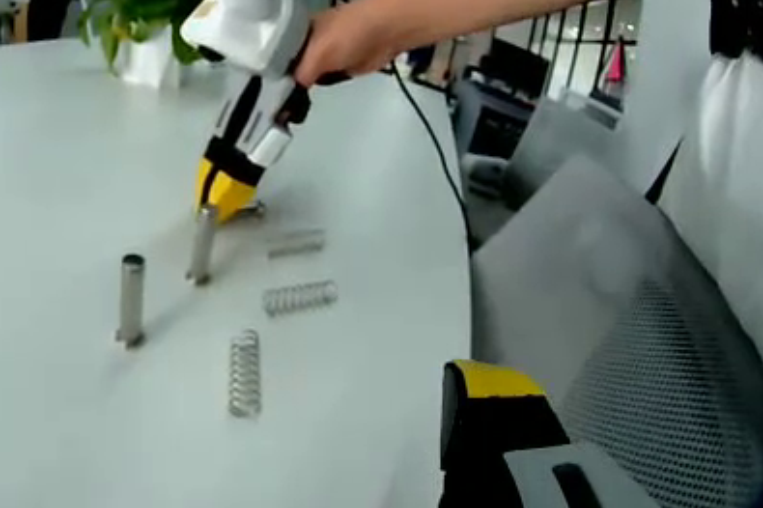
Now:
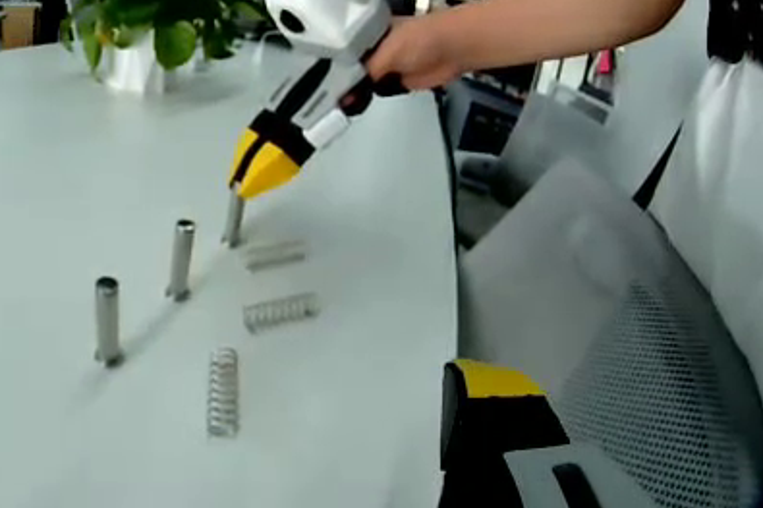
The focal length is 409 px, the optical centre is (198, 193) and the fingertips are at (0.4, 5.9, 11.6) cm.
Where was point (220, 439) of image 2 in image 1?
[241, 420]
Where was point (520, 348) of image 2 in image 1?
[530, 344]
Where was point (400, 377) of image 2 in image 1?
[416, 364]
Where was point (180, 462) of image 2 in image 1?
[198, 444]
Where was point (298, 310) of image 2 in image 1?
[316, 296]
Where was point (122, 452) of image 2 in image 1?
[142, 434]
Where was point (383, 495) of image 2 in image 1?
[385, 482]
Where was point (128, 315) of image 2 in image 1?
[151, 296]
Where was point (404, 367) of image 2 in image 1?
[420, 355]
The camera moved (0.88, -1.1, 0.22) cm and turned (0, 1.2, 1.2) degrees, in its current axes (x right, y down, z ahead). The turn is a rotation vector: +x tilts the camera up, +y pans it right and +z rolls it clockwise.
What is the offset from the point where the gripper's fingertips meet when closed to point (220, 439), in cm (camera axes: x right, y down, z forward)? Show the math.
In image 1: (241, 420)
Lens distortion: too large to triangulate
Estimated depth ~ 18.0 cm
Right of the camera ~ 1.1 cm
Down from the camera ~ 12.5 cm
From the fingertips = (right, down, depth) - fingertips = (1.1, 12.5, 18.0) - (0.4, 5.9, 11.6) = (0.7, 6.6, 6.4) cm
Between the fingers? no
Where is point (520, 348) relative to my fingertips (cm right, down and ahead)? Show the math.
In image 1: (530, 344)
Lens distortion: too large to triangulate
Estimated depth ~ 21.3 cm
Right of the camera ~ 23.5 cm
Down from the camera ~ 11.4 cm
From the fingertips = (right, down, depth) - fingertips = (23.5, 11.4, 21.3) - (0.4, 5.9, 11.6) = (23.1, 5.5, 9.7) cm
Between the fingers? no
